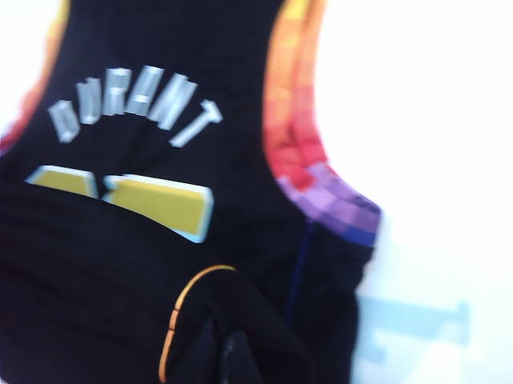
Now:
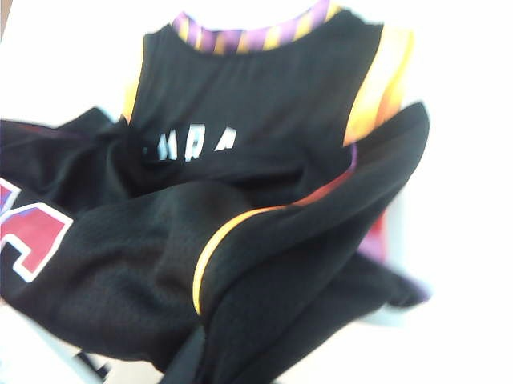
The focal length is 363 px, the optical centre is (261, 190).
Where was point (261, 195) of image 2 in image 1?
out of view
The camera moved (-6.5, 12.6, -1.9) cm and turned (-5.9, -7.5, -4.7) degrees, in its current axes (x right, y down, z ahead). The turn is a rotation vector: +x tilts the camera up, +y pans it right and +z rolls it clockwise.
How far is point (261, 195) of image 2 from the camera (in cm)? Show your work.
Same point in image 1: out of view, so can't triangulate
Depth by eye ≈ 26.5 cm
